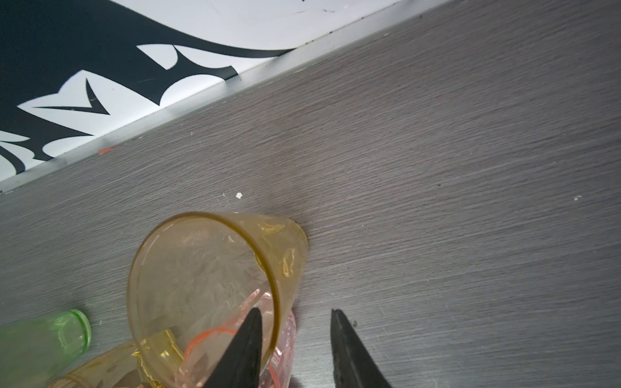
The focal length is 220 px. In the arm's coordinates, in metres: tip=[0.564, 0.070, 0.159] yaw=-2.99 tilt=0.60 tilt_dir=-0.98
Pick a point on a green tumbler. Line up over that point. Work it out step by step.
Green tumbler: at (42, 344)
Going straight down, the gripper lands at: (332, 256)
Offset right in the image ≈ -0.328 m
Offset up in the image ≈ -0.098 m
Image right, in the arm's axes = (cos(yaw), sin(yaw)) = (cos(-2.99), sin(-2.99)) = (-0.989, -0.151)
Image up, in the arm's axes = (-sin(yaw), cos(yaw)) = (0.151, -0.989)
Move = offset right * image right + offset up * image up = -0.328 * (-0.989, -0.151) + (-0.098) * (0.151, -0.989) = (0.310, 0.146) m
Goal = tip + move = (0.564, 0.070) + (0.310, 0.146) = (0.874, 0.216) m
Distance to move = sqrt(0.310^2 + 0.146^2) = 0.343 m
Already lined up (within 0.02 m)? 0.343 >= 0.02, so no
